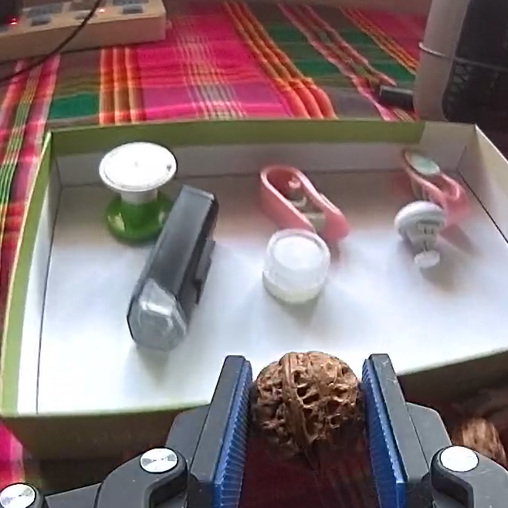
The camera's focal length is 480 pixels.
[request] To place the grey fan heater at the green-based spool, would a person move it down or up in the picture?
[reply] down
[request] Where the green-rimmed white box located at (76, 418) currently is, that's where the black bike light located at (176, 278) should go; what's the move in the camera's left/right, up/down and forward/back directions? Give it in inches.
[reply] 0.7 to the left, 1.4 down and 1.9 back
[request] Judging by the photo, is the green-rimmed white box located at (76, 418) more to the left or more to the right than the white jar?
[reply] left
